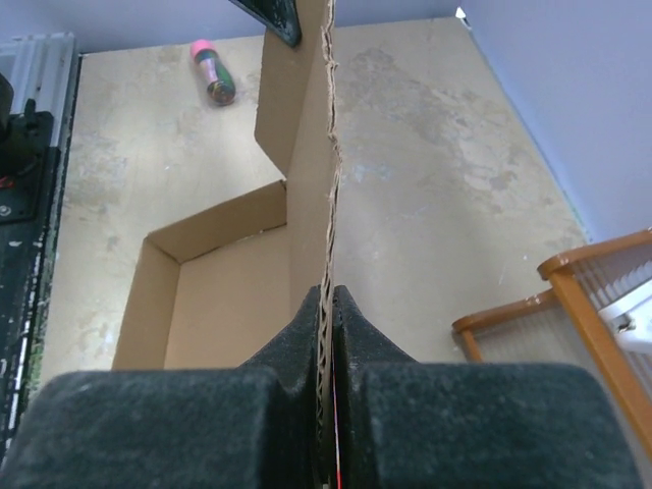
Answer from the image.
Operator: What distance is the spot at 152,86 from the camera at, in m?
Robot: Around 0.662 meters
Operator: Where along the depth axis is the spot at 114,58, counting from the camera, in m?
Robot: Around 0.694 meters
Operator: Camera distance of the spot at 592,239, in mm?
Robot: Around 544 millimeters
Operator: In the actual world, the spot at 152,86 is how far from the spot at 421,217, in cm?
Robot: Around 49.4 centimeters
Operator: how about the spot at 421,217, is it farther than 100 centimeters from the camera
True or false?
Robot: False
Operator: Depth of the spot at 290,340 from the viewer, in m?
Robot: Around 0.093 meters
